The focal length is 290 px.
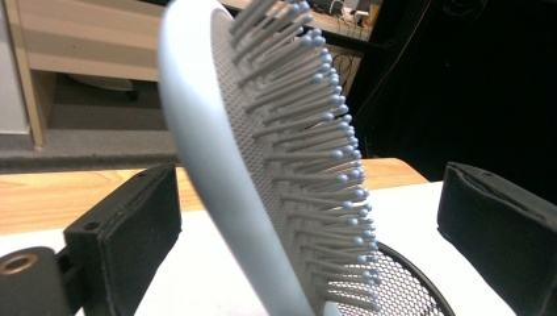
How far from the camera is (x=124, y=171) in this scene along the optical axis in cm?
32.0

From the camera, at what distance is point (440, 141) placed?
1.271m

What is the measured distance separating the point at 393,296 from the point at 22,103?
1.337 meters

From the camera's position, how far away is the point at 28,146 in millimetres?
1107

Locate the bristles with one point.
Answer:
[315,163]

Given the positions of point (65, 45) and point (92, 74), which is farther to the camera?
point (92, 74)

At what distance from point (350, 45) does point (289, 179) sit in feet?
3.916

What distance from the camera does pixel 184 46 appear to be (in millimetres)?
57

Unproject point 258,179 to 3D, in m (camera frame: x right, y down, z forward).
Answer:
(-0.004, 0.005, 0.065)

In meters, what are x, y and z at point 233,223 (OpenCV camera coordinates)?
(-0.010, 0.015, 0.064)

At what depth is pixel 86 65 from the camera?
106.4cm

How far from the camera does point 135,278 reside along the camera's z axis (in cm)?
6.8

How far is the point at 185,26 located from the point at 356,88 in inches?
55.24

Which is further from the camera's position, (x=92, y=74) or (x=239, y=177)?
(x=92, y=74)

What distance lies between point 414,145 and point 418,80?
30.5 cm

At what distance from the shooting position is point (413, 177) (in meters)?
0.506

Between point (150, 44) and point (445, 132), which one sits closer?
point (150, 44)

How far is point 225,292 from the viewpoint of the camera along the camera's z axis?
21.8cm
